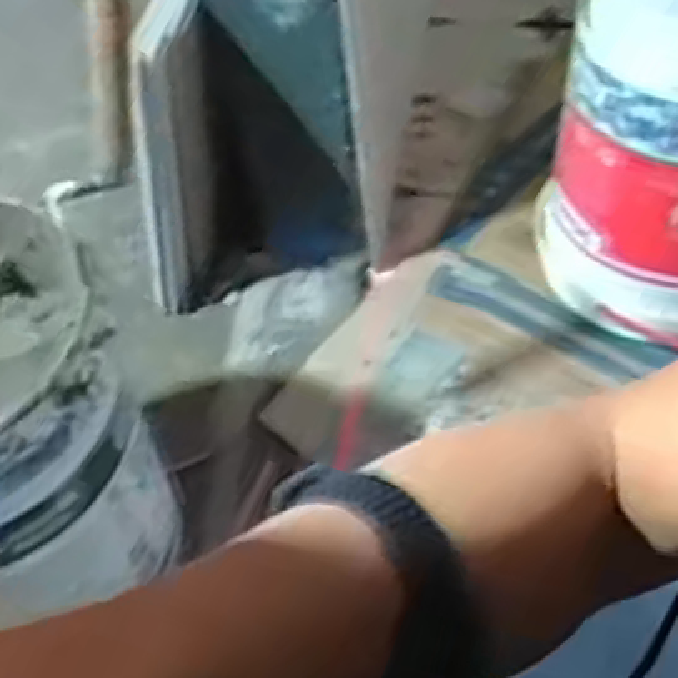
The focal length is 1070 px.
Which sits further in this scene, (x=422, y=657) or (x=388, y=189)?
(x=388, y=189)

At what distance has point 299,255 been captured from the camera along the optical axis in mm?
1278

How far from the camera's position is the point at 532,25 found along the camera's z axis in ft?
5.094

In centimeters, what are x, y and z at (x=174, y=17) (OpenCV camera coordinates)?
(-15.9, -31.2, 105.7)

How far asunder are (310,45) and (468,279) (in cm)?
32.9

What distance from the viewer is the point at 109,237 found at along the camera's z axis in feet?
4.354

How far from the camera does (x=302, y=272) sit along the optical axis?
4.223 ft

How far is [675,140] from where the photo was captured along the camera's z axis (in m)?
1.010

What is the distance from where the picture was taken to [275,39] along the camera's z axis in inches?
42.42

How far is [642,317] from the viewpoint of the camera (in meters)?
1.145

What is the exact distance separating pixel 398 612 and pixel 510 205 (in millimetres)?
1043

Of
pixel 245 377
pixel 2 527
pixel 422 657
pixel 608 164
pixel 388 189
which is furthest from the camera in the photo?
pixel 388 189

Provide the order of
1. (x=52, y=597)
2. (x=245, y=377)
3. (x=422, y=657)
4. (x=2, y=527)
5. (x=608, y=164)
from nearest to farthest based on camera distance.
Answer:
(x=422, y=657) → (x=2, y=527) → (x=52, y=597) → (x=608, y=164) → (x=245, y=377)

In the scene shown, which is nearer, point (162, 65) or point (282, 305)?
point (162, 65)

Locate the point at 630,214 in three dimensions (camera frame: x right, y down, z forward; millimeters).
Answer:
(296, -127, 1081)

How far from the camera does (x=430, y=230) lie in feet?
4.668

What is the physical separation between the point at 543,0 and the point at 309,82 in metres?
0.561

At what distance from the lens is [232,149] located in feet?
3.865

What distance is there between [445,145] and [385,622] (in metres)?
1.187

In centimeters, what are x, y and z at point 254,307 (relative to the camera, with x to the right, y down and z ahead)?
(-10.0, -3.7, 127.0)

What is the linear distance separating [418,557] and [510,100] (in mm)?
1305

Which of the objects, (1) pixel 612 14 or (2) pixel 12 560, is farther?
(1) pixel 612 14

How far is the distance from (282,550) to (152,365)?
999mm
